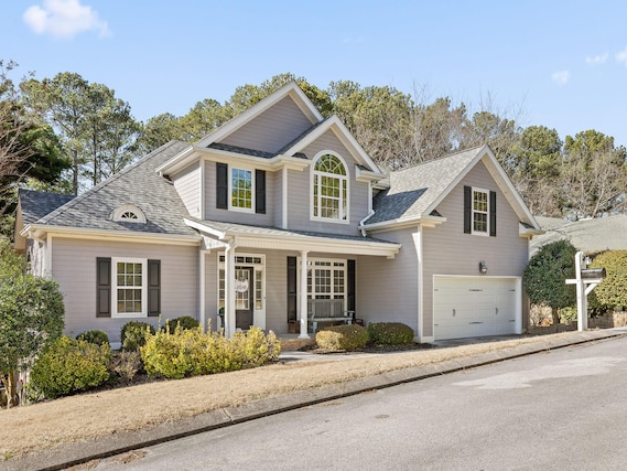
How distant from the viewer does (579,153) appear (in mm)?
41597

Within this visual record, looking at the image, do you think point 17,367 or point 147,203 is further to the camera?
point 147,203

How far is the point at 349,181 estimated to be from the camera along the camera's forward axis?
1842cm

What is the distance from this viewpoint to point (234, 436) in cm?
677

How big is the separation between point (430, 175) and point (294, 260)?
583 cm

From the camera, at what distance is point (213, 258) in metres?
15.9

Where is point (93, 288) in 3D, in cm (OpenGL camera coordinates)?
(-576, -138, -1405)

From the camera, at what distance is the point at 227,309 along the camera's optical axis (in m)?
14.5

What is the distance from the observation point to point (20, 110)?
1984 cm

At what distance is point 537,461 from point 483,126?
1340 inches

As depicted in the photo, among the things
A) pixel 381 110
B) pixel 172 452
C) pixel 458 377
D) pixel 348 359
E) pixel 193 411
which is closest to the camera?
pixel 172 452

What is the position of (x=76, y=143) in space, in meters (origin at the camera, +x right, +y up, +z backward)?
(-14.87, 5.74, -33.74)

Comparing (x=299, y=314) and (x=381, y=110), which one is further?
(x=381, y=110)

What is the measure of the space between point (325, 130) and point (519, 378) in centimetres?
1085

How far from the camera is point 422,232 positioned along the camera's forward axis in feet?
55.2

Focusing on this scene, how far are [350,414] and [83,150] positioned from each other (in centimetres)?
3274

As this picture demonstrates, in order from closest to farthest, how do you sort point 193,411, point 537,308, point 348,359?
point 193,411 → point 348,359 → point 537,308

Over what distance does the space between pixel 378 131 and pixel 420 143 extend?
2.92 m

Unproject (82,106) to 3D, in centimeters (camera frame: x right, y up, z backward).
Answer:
(-1495, 834, -3474)

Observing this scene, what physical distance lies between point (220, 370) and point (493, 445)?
7.23m

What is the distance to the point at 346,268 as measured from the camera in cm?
1891

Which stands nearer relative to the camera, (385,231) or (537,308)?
(385,231)

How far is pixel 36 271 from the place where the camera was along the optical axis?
15.0 m
